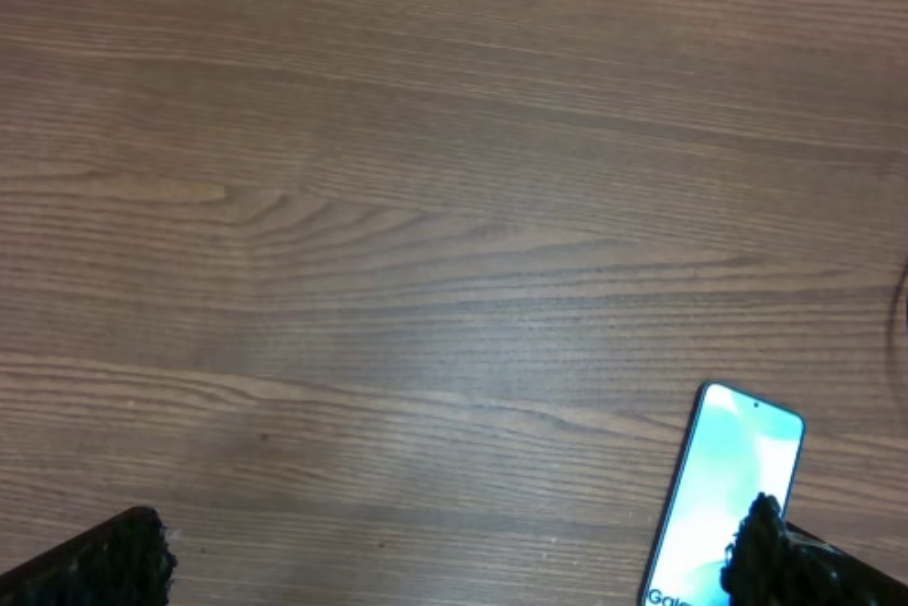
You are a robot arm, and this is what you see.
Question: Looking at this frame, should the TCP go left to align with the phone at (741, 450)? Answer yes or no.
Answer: No.

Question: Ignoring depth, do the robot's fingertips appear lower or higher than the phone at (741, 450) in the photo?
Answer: Lower.

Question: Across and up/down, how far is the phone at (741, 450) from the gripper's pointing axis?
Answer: Right by 0.189 metres / down by 0.173 metres.

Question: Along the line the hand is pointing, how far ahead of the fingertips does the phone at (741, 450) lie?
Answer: 0.250 metres.

